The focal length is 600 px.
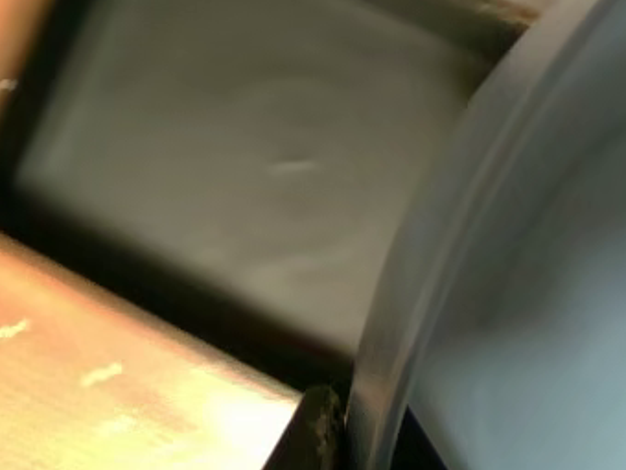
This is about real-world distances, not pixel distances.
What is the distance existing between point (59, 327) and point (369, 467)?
28.7cm

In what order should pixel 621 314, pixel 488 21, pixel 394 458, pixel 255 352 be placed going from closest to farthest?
pixel 394 458
pixel 621 314
pixel 488 21
pixel 255 352

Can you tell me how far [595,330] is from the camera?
12.1cm

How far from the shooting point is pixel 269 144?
296 mm

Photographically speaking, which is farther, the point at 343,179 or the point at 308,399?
the point at 343,179

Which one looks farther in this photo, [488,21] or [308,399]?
[488,21]

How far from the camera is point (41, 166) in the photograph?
1.040 ft

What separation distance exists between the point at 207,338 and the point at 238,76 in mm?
131

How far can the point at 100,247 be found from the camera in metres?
0.31

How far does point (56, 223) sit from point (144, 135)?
0.216 feet

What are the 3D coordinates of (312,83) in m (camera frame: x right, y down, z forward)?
(0.000, -0.074, 0.291)

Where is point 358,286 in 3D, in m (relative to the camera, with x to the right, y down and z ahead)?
(0.022, 0.025, 0.292)

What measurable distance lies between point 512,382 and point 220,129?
0.22 metres

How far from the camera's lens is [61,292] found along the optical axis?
319mm

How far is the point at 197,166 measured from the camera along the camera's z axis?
303 mm

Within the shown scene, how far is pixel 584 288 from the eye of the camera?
0.12 m

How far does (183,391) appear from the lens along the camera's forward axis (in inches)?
12.23

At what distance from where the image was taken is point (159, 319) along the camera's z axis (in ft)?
1.02

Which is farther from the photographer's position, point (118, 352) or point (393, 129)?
point (118, 352)

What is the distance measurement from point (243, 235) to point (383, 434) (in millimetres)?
235

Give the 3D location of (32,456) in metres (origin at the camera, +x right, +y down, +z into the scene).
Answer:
(-0.146, 0.115, 0.328)

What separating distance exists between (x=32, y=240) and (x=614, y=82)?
11.68 inches

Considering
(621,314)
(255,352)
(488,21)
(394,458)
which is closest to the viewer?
(394,458)
